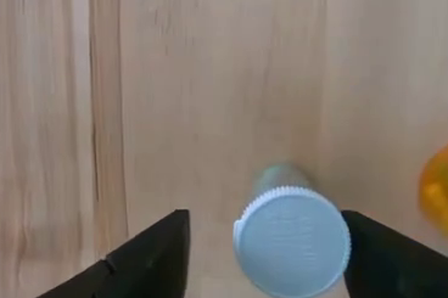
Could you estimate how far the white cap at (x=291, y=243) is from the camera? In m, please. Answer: 0.081
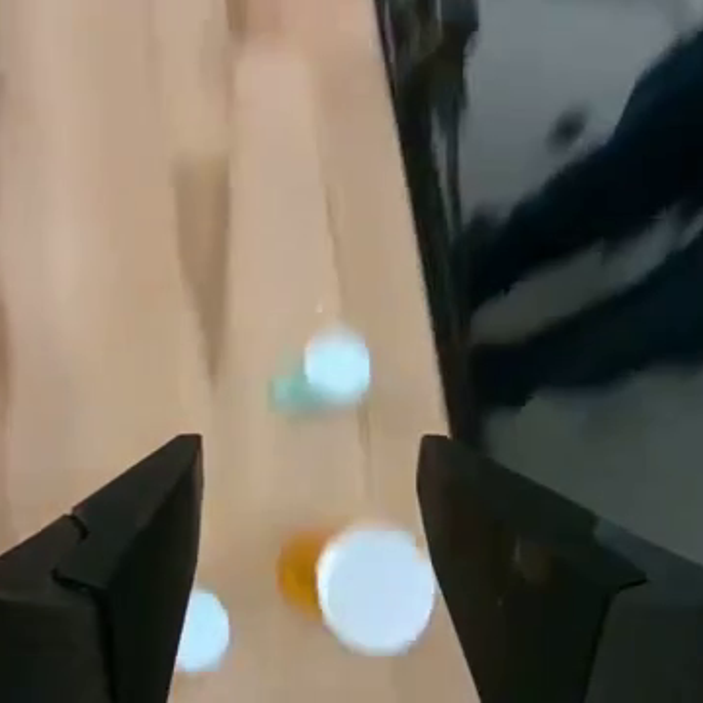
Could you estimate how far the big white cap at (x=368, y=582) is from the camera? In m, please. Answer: 0.231
